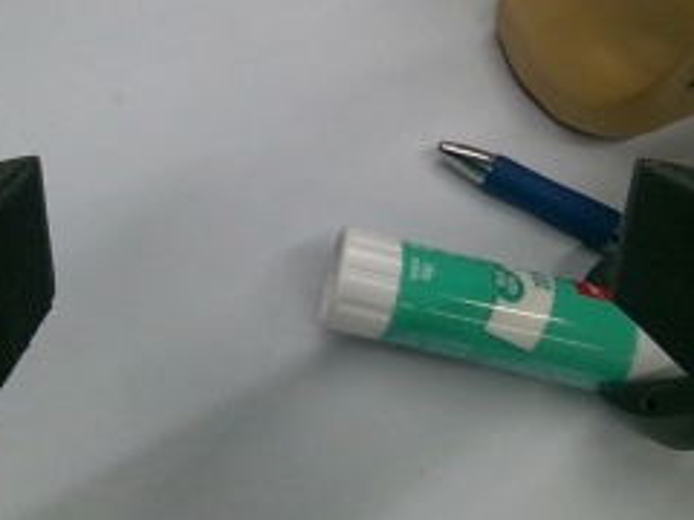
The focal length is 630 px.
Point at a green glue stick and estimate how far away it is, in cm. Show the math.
Position in the image: (464, 307)
Edges: (495, 364), (518, 268)
Apparent size = sqrt((518 - 495)^2 + (364 - 268)^2) = 99 px
Physical size ≈ 2.3 cm
Depth = focal length * physical size / apparent size = 630 * 2.3 / 99 = 14.6 cm
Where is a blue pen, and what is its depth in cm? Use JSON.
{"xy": [565, 209], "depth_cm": 17.7}
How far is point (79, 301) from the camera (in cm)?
15.4
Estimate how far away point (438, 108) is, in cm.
20.0
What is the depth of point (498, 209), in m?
0.184
